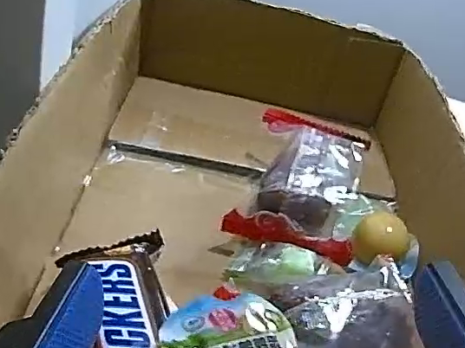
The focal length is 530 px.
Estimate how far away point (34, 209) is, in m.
0.167
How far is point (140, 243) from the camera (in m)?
0.182
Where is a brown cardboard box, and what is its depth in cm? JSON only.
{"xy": [180, 71], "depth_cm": 32.2}
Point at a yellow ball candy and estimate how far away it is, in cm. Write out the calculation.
Location: (382, 235)
Endpoints: (352, 240), (408, 233)
Size in pixels = sqrt((408 - 352)**2 + (240 - 233)**2) = 56 px
Physical size ~ 2.5 cm
Distance = focal length * physical size / size in pixels = 530 * 2.5 / 56 = 23.7 cm
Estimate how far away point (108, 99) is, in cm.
25.7
